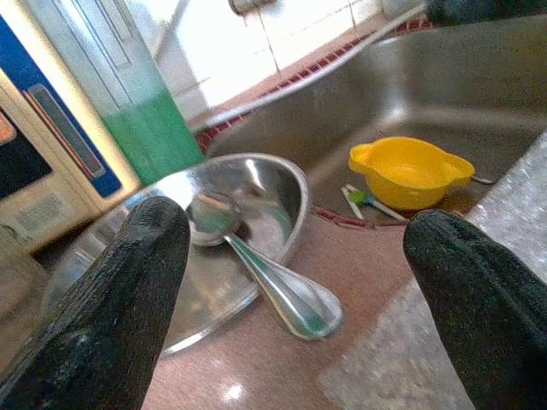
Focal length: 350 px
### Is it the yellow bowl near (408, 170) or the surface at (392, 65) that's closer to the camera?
the yellow bowl near (408, 170)

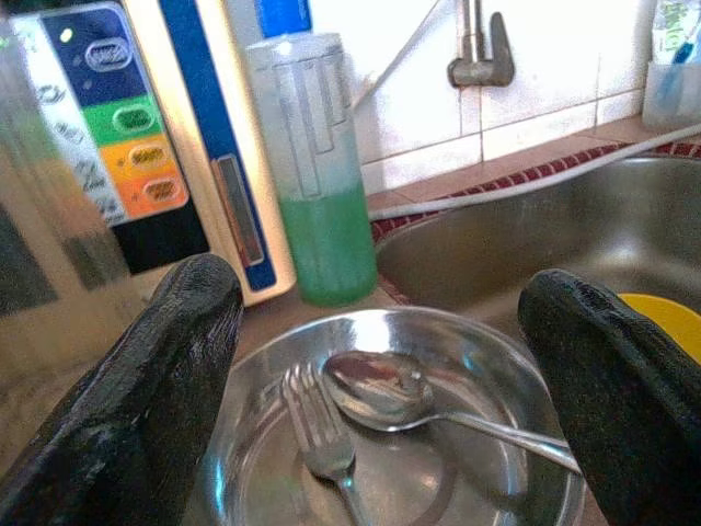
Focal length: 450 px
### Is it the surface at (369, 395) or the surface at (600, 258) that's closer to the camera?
the surface at (369, 395)

